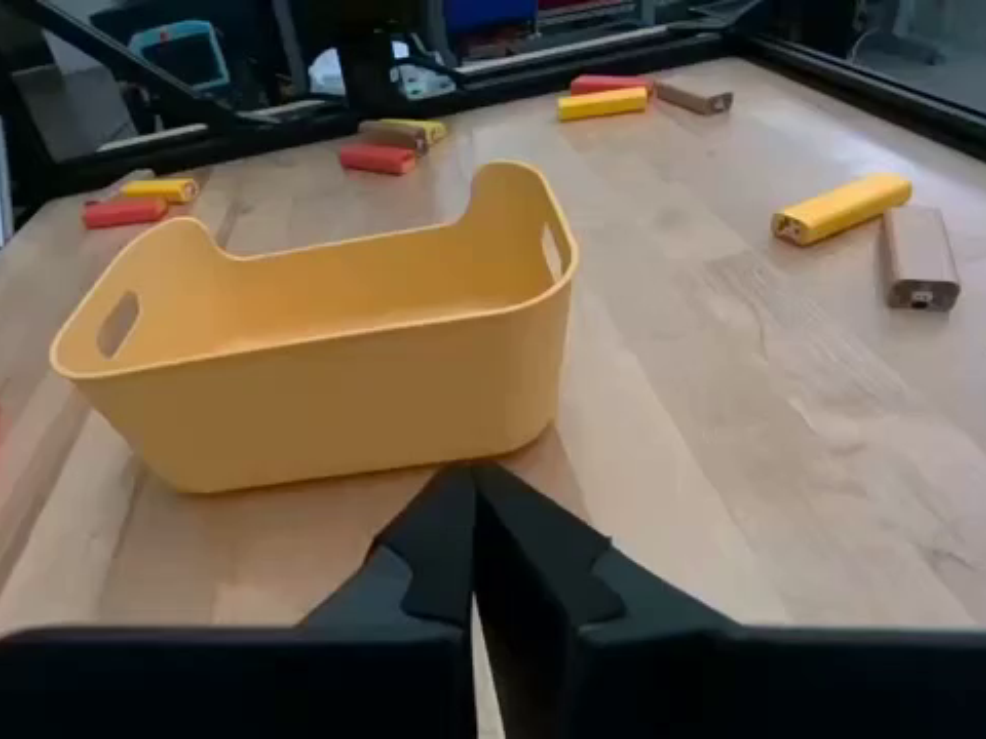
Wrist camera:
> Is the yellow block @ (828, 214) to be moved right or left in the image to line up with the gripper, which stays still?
left
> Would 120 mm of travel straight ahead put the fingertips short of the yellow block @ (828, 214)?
yes
